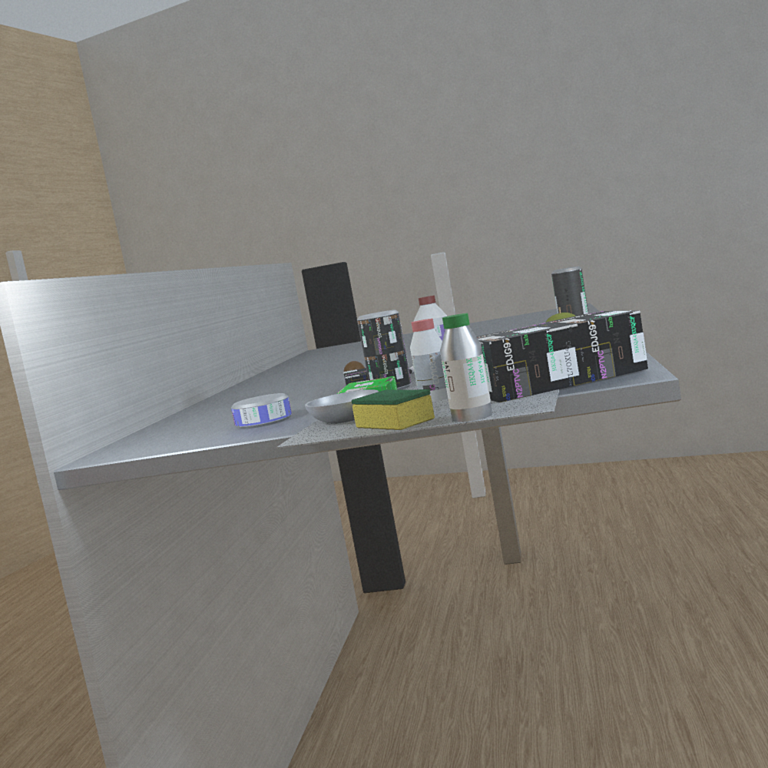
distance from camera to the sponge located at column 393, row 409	0.98 m
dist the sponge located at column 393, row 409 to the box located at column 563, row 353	0.24 m
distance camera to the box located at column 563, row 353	1.06 m
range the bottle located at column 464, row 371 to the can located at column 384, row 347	0.36 m
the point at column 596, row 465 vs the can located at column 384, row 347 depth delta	2.50 m
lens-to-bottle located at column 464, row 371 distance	0.96 m
